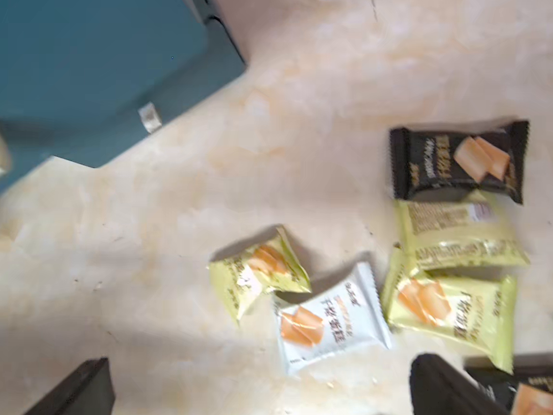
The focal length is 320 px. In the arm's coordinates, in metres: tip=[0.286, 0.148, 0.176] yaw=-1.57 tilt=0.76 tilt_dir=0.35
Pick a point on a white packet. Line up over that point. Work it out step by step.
White packet: at (336, 322)
Going straight down, the gripper lands at: (321, 326)
Error right in the image ≈ 0.010 m
Error up in the image ≈ 0.002 m
Image right, in the arm's axes = (cos(yaw), sin(yaw)) = (cos(-1.57), sin(-1.57)) = (0.001, -1.000)
Image up, in the arm's axes = (-sin(yaw), cos(yaw)) = (1.000, 0.001)
Move = error right * image right + error up * image up = 0.010 * (0.001, -1.000) + 0.002 * (1.000, 0.001) = (0.002, -0.010) m
Goal = tip + move = (0.286, 0.148) + (0.002, -0.010) = (0.288, 0.138) m
Distance to move = sqrt(0.002^2 + (-0.010)^2) = 0.010 m
Lined up to begin with (within 0.02 m)? 0.010 < 0.02, so yes
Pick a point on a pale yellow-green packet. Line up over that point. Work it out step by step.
Pale yellow-green packet: at (460, 308)
Going straight down, the gripper lands at: (321, 326)
Error right in the image ≈ 0.091 m
Error up in the image ≈ 0.013 m
Image right, in the arm's axes = (cos(yaw), sin(yaw)) = (cos(-1.57), sin(-1.57)) = (0.001, -1.000)
Image up, in the arm's axes = (-sin(yaw), cos(yaw)) = (1.000, 0.001)
Move = error right * image right + error up * image up = 0.091 * (0.001, -1.000) + 0.013 * (1.000, 0.001) = (0.013, -0.091) m
Goal = tip + move = (0.286, 0.148) + (0.013, -0.091) = (0.299, 0.057) m
Distance to move = sqrt(0.013^2 + (-0.091)^2) = 0.092 m
Lined up to begin with (within 0.02 m)? 0.092 >= 0.02, so no
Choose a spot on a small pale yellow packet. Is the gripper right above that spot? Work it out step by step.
Small pale yellow packet: at (454, 234)
Going straight down, the gripper lands at: (321, 326)
Error right in the image ≈ 0.088 m
Error up in the image ≈ 0.057 m
Image right, in the arm's axes = (cos(yaw), sin(yaw)) = (cos(-1.57), sin(-1.57)) = (0.001, -1.000)
Image up, in the arm's axes = (-sin(yaw), cos(yaw)) = (1.000, 0.001)
Move = error right * image right + error up * image up = 0.088 * (0.001, -1.000) + 0.057 * (1.000, 0.001) = (0.057, -0.088) m
Goal = tip + move = (0.286, 0.148) + (0.057, -0.088) = (0.343, 0.060) m
Distance to move = sqrt(0.057^2 + (-0.088)^2) = 0.105 m
Lined up (within 0.02 m)? 0.105 >= 0.02, so no
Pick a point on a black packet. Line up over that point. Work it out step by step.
Black packet: at (435, 158)
Going straight down, the gripper lands at: (321, 326)
Error right in the image ≈ 0.085 m
Error up in the image ≈ 0.110 m
Image right, in the arm's axes = (cos(yaw), sin(yaw)) = (cos(-1.57), sin(-1.57)) = (0.001, -1.000)
Image up, in the arm's axes = (-sin(yaw), cos(yaw)) = (1.000, 0.001)
Move = error right * image right + error up * image up = 0.085 * (0.001, -1.000) + 0.110 * (1.000, 0.001) = (0.110, -0.085) m
Goal = tip + move = (0.286, 0.148) + (0.110, -0.085) = (0.396, 0.063) m
Distance to move = sqrt(0.110^2 + (-0.085)^2) = 0.139 m
Lined up to begin with (within 0.02 m)? 0.139 >= 0.02, so no
